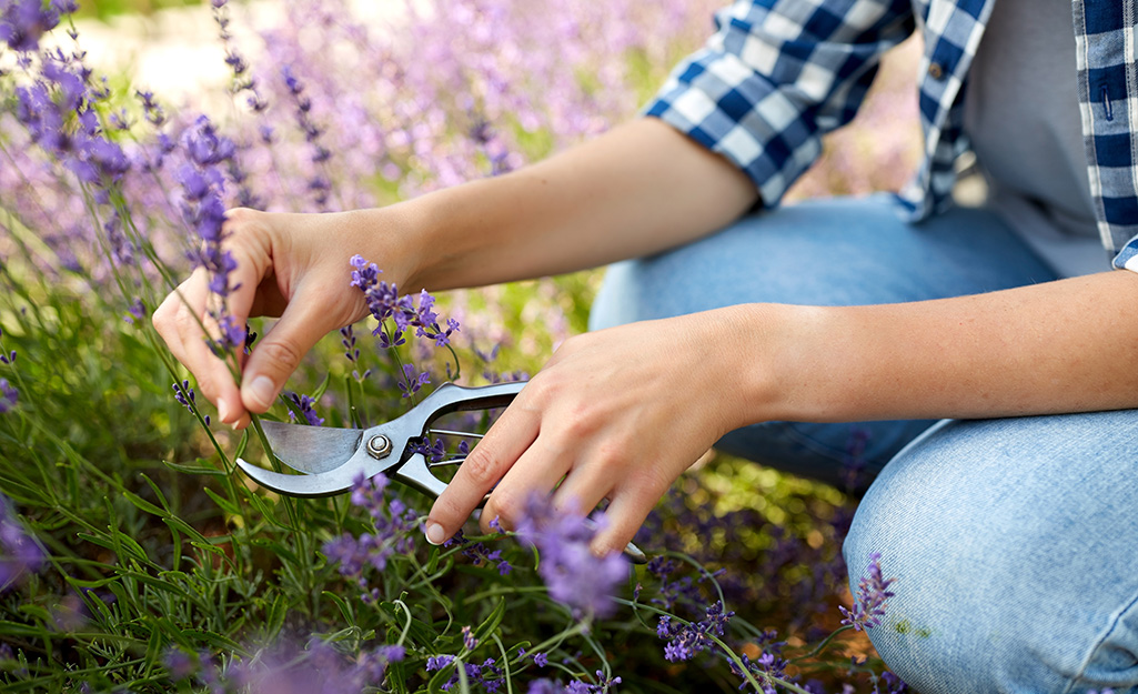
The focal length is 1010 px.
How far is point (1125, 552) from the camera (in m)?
0.441
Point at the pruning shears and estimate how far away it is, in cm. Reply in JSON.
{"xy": [376, 450], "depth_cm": 47.4}
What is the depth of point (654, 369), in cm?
46.1
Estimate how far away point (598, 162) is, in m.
0.623
